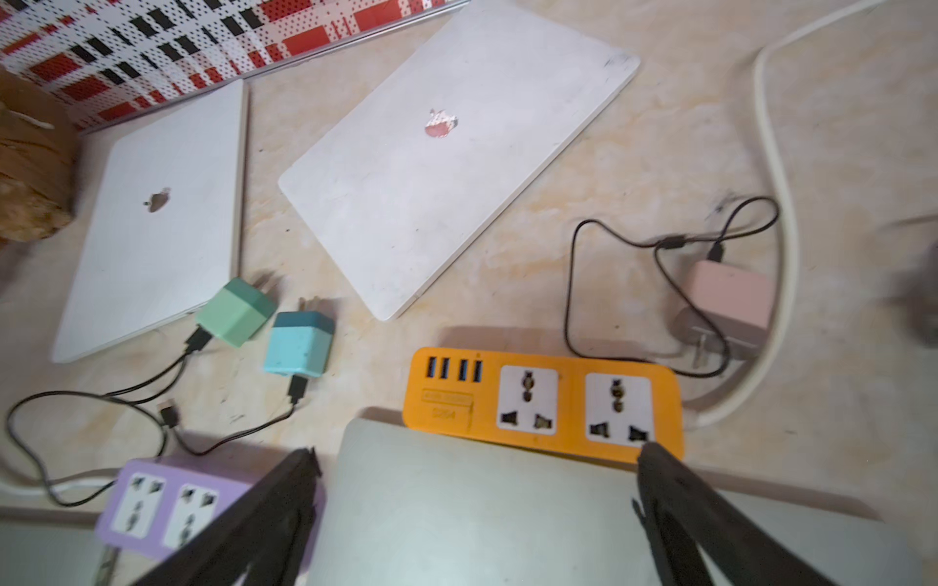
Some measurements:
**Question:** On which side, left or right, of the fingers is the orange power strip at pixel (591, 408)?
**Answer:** Right

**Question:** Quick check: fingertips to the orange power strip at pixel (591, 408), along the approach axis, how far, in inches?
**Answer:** 2.9 inches

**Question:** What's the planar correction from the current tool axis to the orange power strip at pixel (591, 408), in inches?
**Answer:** Right by 2.6 inches, then down by 2.0 inches

